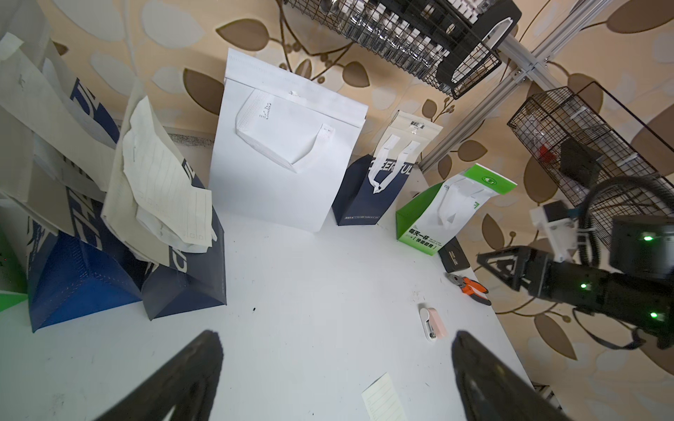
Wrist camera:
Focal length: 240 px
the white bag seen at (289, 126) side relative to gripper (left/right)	Left
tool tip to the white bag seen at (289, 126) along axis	345 millimeters
